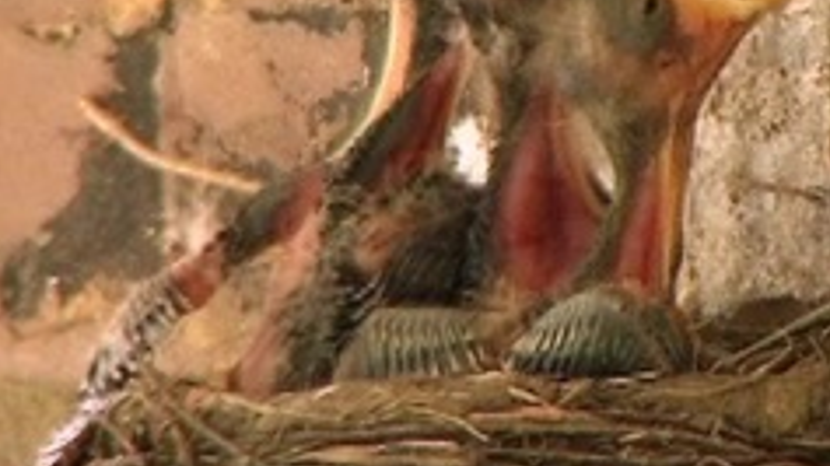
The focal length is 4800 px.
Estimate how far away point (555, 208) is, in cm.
58.7
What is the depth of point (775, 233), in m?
0.629
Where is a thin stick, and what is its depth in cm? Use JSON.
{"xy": [162, 159], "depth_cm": 66.0}
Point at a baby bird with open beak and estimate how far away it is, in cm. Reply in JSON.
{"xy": [464, 1], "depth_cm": 58.6}
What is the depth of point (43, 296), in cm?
68.5
